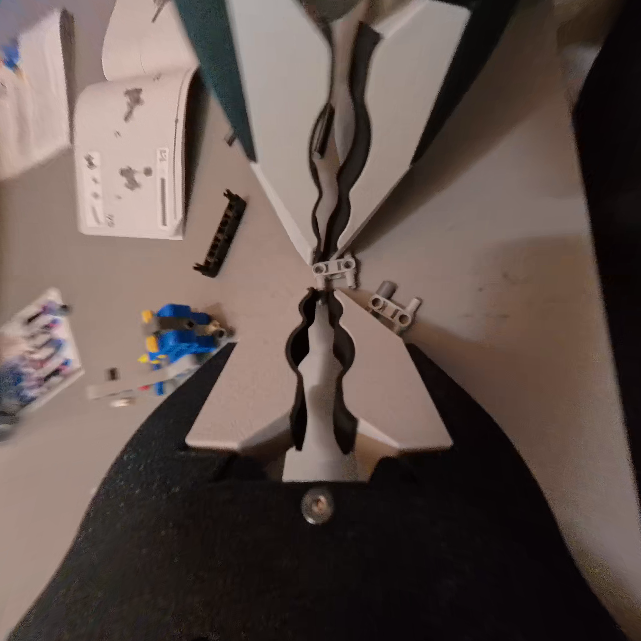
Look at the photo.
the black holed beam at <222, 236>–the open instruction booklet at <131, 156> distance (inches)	3.9
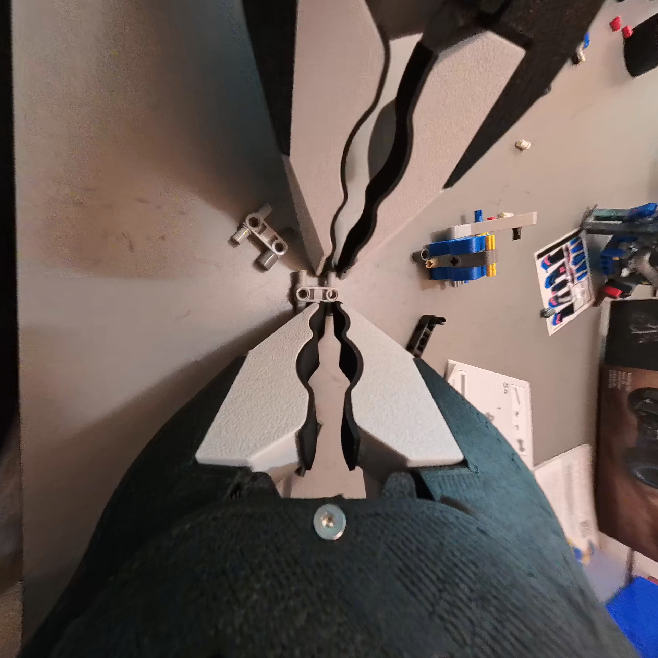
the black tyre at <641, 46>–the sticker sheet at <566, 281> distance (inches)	9.5
